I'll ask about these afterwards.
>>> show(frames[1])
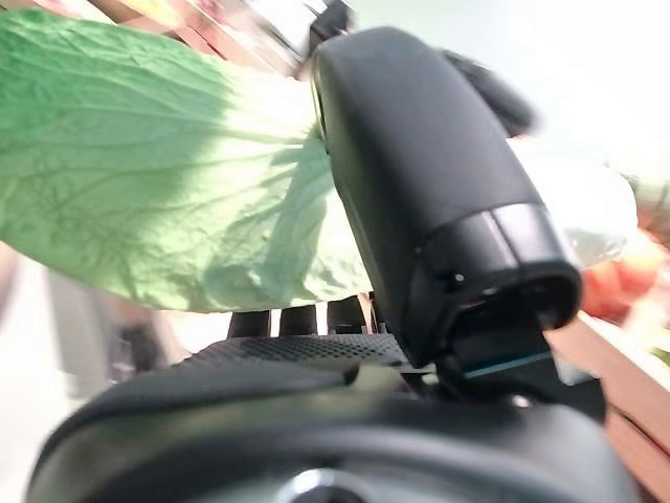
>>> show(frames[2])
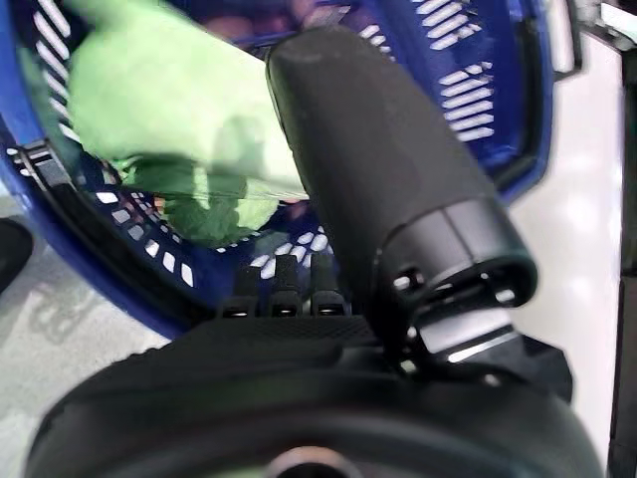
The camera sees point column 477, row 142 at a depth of 35.9 centimetres.
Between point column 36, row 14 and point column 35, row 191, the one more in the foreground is point column 35, row 191.
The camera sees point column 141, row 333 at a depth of 46.6 centimetres.
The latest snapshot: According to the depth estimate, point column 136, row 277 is 16.2 centimetres from the camera.
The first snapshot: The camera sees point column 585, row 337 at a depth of 40.2 centimetres.
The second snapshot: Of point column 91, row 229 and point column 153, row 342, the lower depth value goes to point column 91, row 229.
